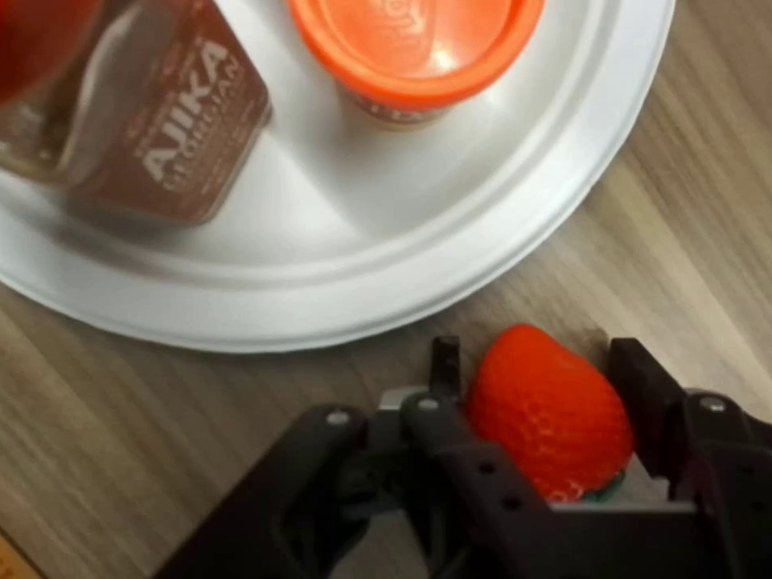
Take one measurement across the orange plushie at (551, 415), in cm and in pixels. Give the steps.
Real size ≈ 4.5 cm
Opposite edges: (486, 352), (620, 483)
Size in pixels = sqrt((620 - 486)^2 + (483 - 352)^2) = 187 px
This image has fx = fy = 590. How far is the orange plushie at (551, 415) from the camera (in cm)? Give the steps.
Depth = focal length * real size / size in pixels = 590 * 4.5 / 187 = 14.2 cm
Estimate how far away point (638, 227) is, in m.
0.174
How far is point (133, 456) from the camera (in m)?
0.165
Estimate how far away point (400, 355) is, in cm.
17.0
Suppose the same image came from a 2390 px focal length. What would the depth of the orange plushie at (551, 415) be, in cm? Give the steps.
Depth = focal length * real size / size in pixels = 2390 * 4.5 / 187 = 57.5 cm
